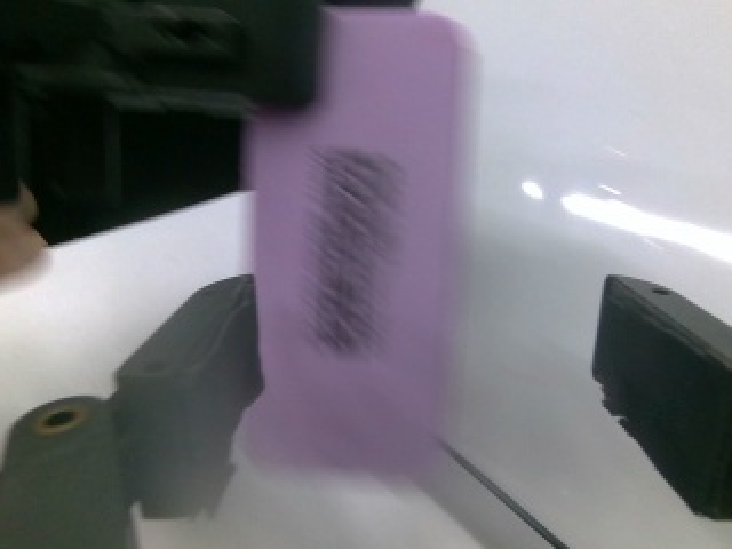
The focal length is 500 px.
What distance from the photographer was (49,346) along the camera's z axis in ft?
0.976

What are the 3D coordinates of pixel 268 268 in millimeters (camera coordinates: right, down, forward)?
(-17, -1, 90)

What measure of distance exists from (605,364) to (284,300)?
0.079m

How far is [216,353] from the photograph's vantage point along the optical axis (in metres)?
0.089

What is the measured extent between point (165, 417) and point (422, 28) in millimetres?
79

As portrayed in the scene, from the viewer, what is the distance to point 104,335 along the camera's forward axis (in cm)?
30.3

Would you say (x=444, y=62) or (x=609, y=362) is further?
(x=609, y=362)

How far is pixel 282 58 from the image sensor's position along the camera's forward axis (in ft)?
0.279

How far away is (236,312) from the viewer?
0.101 m

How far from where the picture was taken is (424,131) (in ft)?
0.285

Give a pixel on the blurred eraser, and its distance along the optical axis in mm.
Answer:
(357, 250), 87 mm

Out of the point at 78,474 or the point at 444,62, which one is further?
the point at 444,62

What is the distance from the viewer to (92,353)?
290mm

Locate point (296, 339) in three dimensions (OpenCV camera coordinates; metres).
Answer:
(-0.012, 0.012, 0.090)

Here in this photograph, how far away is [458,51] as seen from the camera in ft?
0.284

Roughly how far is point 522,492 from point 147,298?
0.261m

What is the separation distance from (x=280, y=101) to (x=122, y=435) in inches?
2.44

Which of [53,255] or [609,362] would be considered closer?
[609,362]
